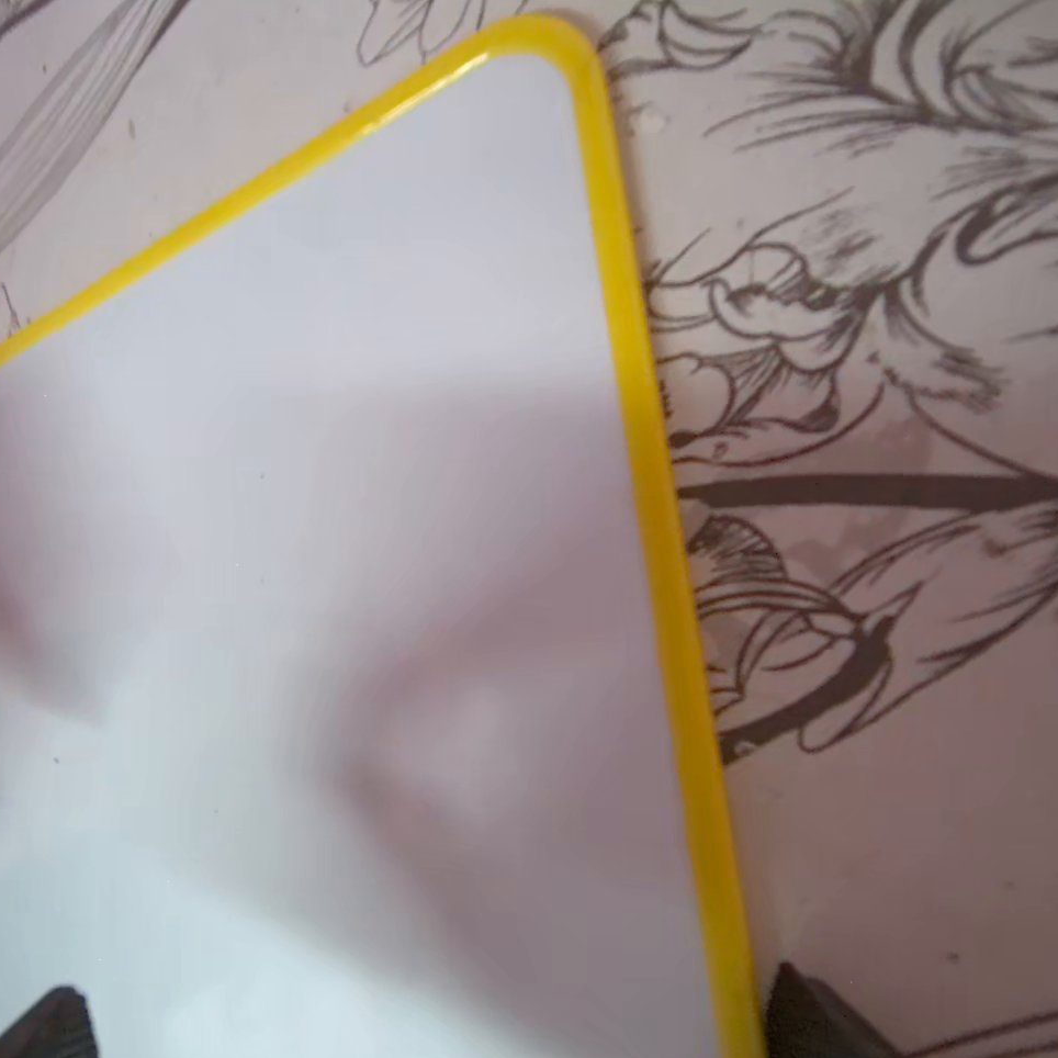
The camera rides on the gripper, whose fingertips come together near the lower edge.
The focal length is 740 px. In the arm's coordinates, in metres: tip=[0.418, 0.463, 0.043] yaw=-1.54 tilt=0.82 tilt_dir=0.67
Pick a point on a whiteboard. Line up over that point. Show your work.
Whiteboard: at (326, 799)
Going straight down, the gripper lands at: (515, 983)
Error right in the image ≈ -0.037 m
Error up in the image ≈ 0.024 m
Image right, in the arm's axes = (cos(yaw), sin(yaw)) = (cos(-1.54), sin(-1.54)) = (0.031, -1.000)
Image up, in the arm's axes = (-sin(yaw), cos(yaw)) = (1.000, 0.031)
Move = error right * image right + error up * image up = -0.037 * (0.031, -1.000) + 0.024 * (1.000, 0.031) = (0.023, 0.038) m
New position = tip + move = (0.418, 0.463) + (0.023, 0.038) = (0.441, 0.501) m
Length of the move = sqrt(0.023^2 + 0.038^2) = 0.044 m
Lined up already (within 0.02 m)? 0.044 >= 0.02, so no
